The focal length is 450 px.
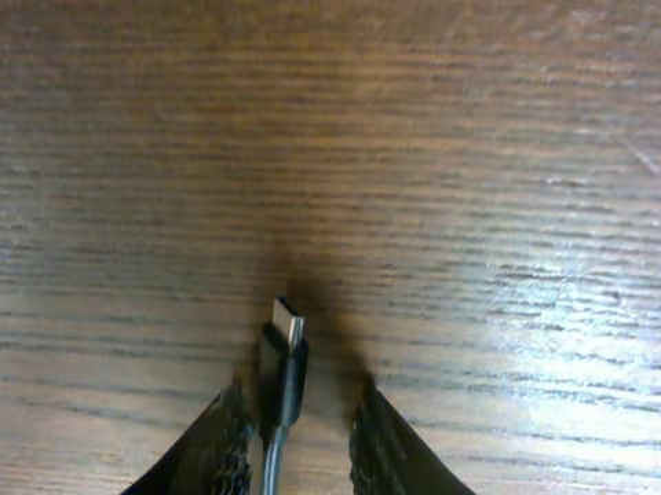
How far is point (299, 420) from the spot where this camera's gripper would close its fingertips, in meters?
0.006

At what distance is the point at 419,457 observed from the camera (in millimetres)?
65

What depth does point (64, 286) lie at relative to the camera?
84mm

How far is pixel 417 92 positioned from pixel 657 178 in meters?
0.042

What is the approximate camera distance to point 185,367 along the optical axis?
0.305 ft

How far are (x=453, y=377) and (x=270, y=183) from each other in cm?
5.5

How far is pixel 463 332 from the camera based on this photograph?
8.8 centimetres

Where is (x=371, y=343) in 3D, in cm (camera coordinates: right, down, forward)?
(0.8, 1.9, 9.0)

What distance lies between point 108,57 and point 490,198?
6.5 cm

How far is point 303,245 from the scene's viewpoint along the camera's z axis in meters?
0.081

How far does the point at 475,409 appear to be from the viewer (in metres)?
0.097

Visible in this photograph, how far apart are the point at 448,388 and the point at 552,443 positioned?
29 mm

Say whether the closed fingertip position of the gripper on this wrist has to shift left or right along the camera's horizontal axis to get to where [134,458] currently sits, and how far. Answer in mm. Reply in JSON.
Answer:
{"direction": "left", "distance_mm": 42}

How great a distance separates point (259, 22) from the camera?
0.065 meters

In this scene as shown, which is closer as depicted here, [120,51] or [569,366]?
[120,51]

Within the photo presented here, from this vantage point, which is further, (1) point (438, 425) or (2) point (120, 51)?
(1) point (438, 425)

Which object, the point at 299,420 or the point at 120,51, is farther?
the point at 299,420

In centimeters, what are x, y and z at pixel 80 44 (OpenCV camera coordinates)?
(-3.8, -3.1, 6.6)

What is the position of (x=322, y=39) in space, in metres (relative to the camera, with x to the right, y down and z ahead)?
(-0.001, -0.031, 0.066)

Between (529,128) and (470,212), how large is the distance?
0.016 metres

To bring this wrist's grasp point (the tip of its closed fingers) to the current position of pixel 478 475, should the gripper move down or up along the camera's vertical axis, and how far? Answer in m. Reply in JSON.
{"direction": "down", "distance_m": 0.019}

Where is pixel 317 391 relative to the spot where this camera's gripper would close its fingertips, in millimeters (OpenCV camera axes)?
(3, -4, 0)

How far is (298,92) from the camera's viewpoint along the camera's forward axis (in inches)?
2.72

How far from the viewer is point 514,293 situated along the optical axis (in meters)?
0.085

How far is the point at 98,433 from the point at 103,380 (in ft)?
0.057
